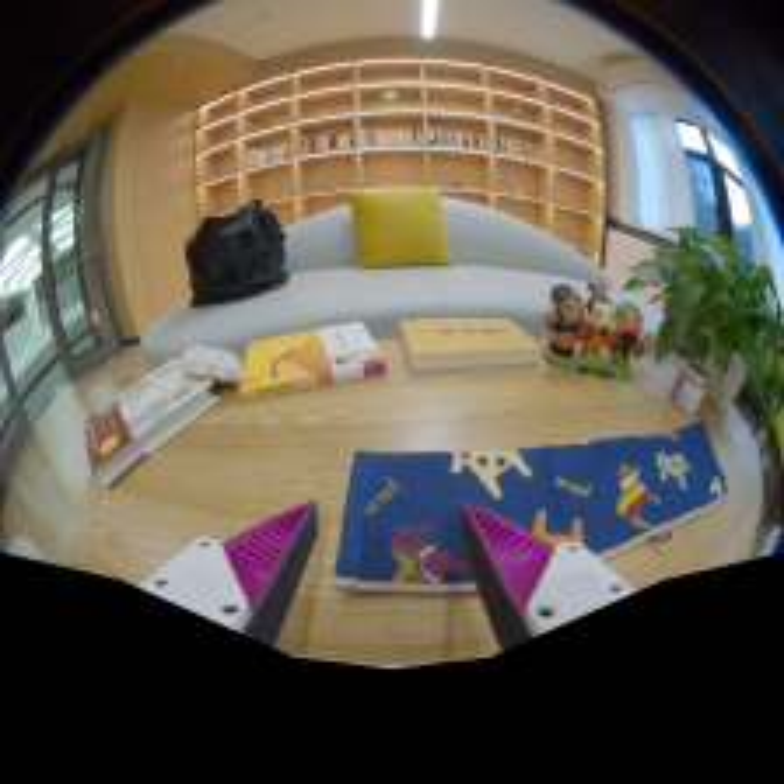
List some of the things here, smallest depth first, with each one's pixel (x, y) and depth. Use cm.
- colorful cartoon figurine: [635, 495], 22.1 cm
- blue folded cloth: [404, 509], 24.5 cm
- white patterned pouch: [201, 362], 35.4 cm
- colorful cartoon figurine: [565, 316], 39.9 cm
- colorful cartoon figurine: [596, 341], 41.3 cm
- yellow hardcover book: [271, 365], 41.7 cm
- yellow hardcover book: [432, 344], 44.0 cm
- black bag: [239, 253], 83.0 cm
- yellow pillow: [397, 229], 113.0 cm
- light gray sofa: [502, 264], 126.4 cm

